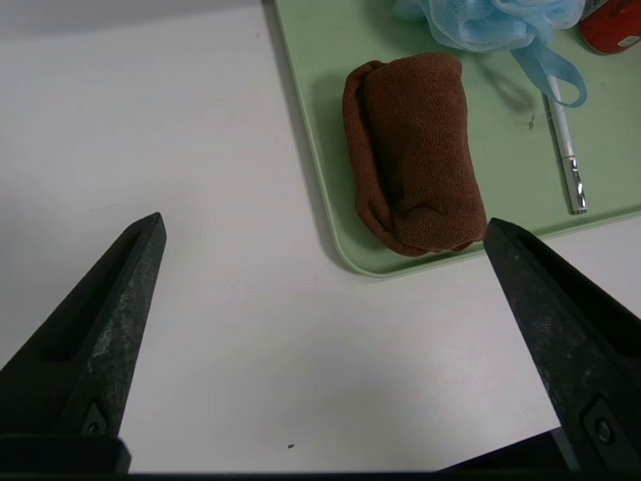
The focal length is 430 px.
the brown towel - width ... 0.073 m
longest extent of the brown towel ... 0.122 m
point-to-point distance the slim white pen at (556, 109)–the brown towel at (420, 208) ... 0.183 m
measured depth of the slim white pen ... 0.351 m
